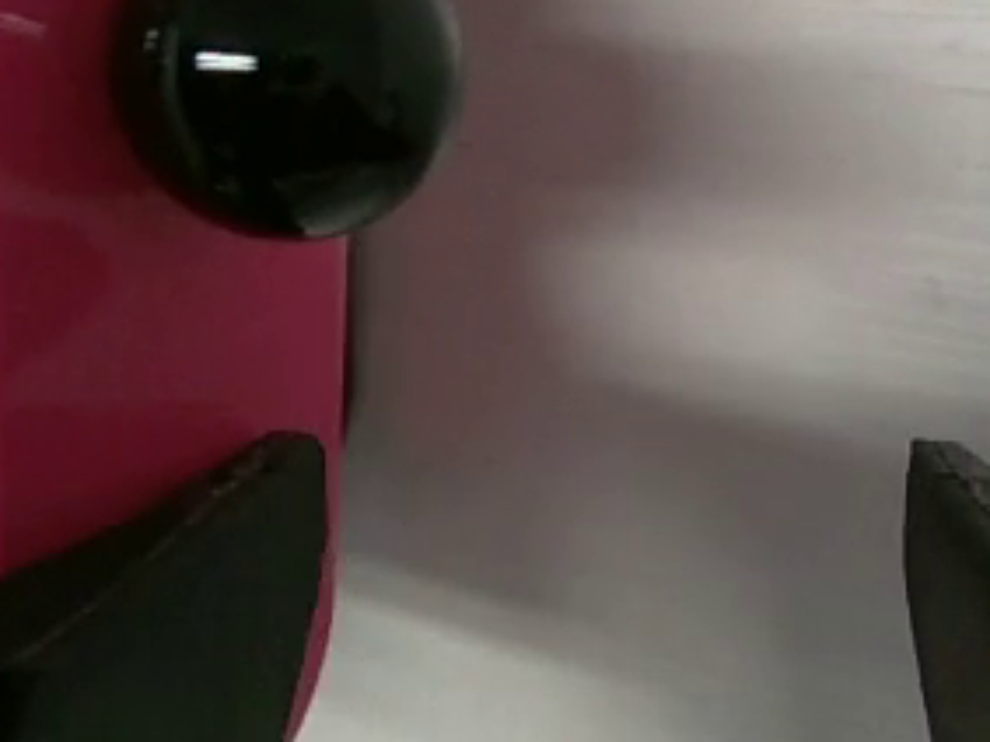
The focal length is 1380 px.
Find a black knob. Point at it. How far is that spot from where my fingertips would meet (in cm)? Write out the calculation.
Where the fingertips would meet: at (606, 469), depth ≈ 14.9 cm
Black knob: at (288, 61), depth ≈ 12.7 cm
Ahead = object depth - fingertip depth = 12.7 - 14.9 = -2.2 cm
Right of the fingertips ≈ -2.9 cm
Down from the fingertips ≈ -4.0 cm
Straight-line distance = √(ahead² + right² + down²) = √((-2.2)² + (-2.9)² + (-4.0)²) = 5.4 cm
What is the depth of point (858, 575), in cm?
20.6
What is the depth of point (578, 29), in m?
0.211
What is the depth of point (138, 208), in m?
0.137
